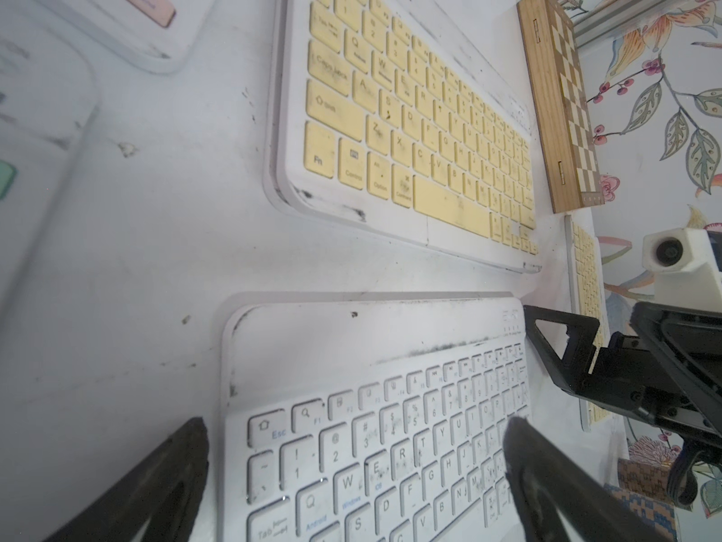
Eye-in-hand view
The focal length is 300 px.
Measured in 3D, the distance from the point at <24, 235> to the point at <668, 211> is 71.1 centimeters.
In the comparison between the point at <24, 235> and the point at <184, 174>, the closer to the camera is the point at <24, 235>.
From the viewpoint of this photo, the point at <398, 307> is 15.6 centimeters away.
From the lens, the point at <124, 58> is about 9.1 centimeters away.
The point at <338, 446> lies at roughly 12.4 centimeters from the camera.
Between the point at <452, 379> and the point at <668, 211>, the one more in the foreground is the point at <452, 379>.
